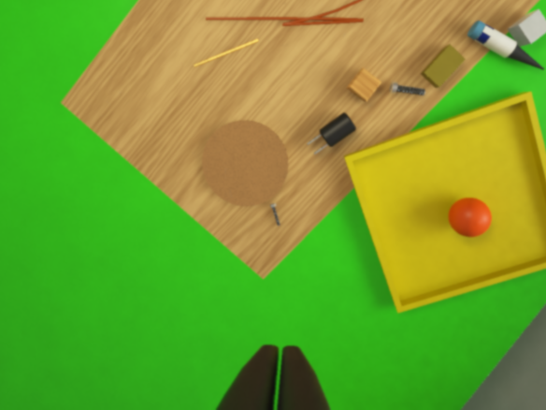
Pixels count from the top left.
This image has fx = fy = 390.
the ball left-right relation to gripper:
Right.
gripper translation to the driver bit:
Left: 0.08 m / up: 0.14 m / forward: 0.31 m.
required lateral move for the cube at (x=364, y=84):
Right.
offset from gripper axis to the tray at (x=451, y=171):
Right: 0.17 m / up: 0.01 m.
